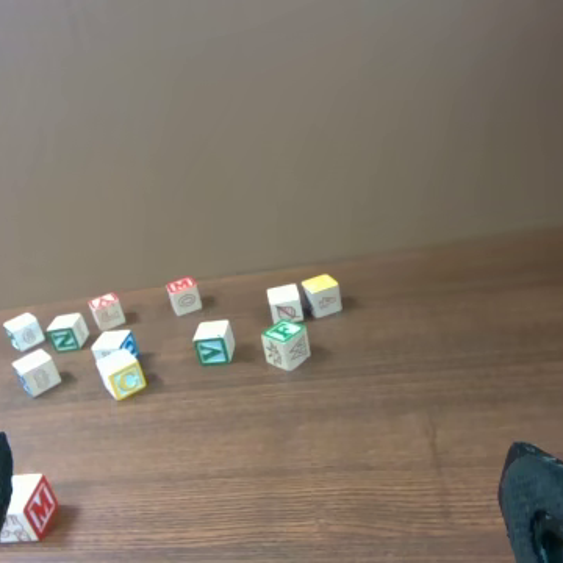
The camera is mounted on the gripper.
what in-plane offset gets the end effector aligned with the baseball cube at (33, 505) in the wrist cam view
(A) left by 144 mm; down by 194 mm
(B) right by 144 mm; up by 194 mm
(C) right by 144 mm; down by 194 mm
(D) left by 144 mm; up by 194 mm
(A)
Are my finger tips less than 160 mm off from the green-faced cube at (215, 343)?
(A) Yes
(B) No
(B)
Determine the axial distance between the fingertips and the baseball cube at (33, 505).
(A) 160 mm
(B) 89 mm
(A)
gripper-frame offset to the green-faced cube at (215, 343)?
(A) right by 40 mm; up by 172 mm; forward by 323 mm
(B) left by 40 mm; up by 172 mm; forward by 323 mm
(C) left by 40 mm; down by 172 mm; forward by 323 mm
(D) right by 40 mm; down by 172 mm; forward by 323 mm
(C)
